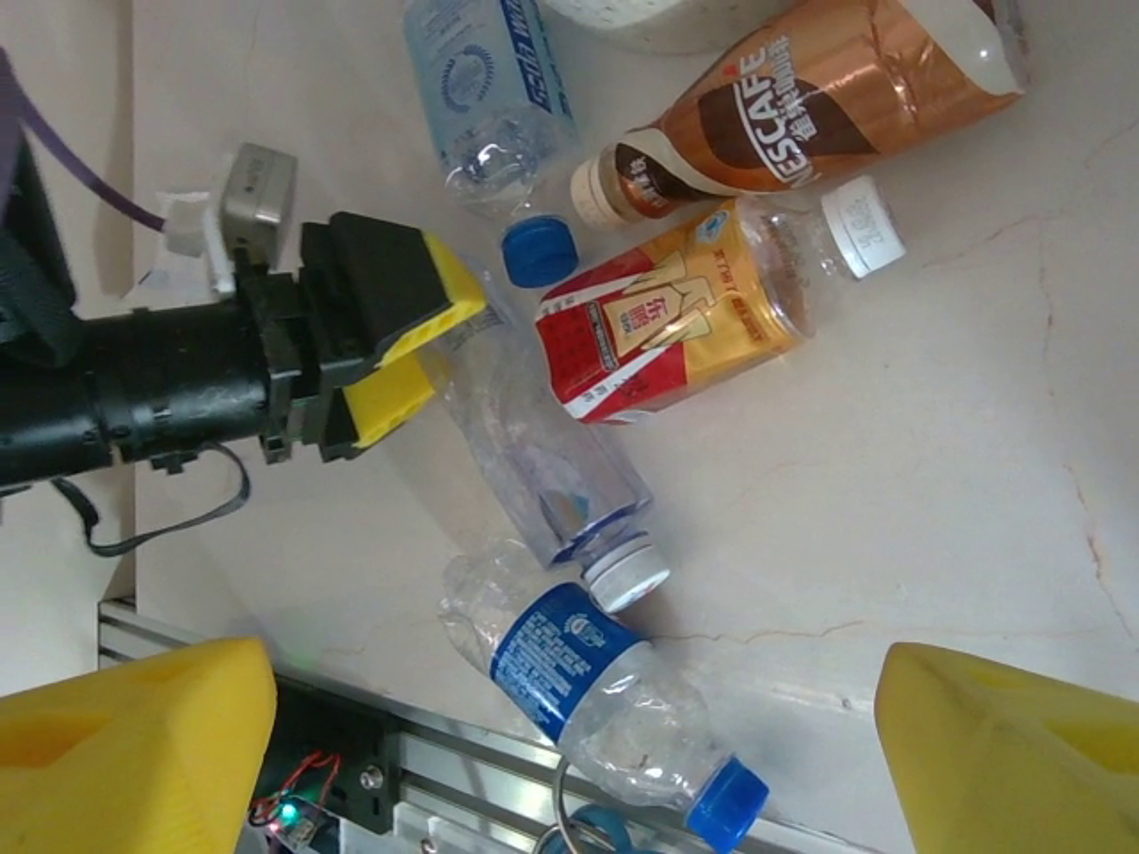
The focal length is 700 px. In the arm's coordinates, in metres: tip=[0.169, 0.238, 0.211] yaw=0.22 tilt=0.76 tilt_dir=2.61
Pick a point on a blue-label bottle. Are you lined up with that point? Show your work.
Blue-label bottle: pixel (570, 684)
Spot straight below the gripper: (885, 529)
Error right in the picture ≈ -0.103 m
Error up in the picture ≈ -0.062 m
Picture right, in the arm's axes = (cos(yaw), sin(yaw)) = (cos(0.22), sin(0.22)) = (0.976, 0.218)
Picture up, in the arm's axes = (-sin(yaw), cos(yaw)) = (-0.218, 0.976)
Move = error right · picture right + error up · picture up = -0.103 · (0.976, 0.218) + (-0.062) · (-0.218, 0.976) = (-0.087, -0.083) m
Goal = tip + move = (0.169, 0.238) + (-0.087, -0.083) = (0.082, 0.155) m
Distance to move = √((-0.087)² + (-0.083)²) = 0.120 m
Lined up (within 0.02 m)? 0.120 ≥ 0.02, so no
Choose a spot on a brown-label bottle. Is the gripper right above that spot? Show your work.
Brown-label bottle: pixel (801, 98)
Spot straight below the gripper: (885, 529)
Error right in the picture ≈ -0.012 m
Error up in the picture ≈ 0.139 m
Picture right, in the arm's axes = (cos(yaw), sin(yaw)) = (cos(0.22), sin(0.22)) = (0.976, 0.218)
Picture up, in the arm's axes = (-sin(yaw), cos(yaw)) = (-0.218, 0.976)
Move = error right · picture right + error up · picture up = -0.012 · (0.976, 0.218) + 0.139 · (-0.218, 0.976) = (-0.042, 0.133) m
Goal = tip + move = (0.169, 0.238) + (-0.042, 0.133) = (0.127, 0.371) m
Distance to move = √((-0.042)² + 0.133²) = 0.139 m
Lined up (within 0.02 m)? 0.139 ≥ 0.02, so no
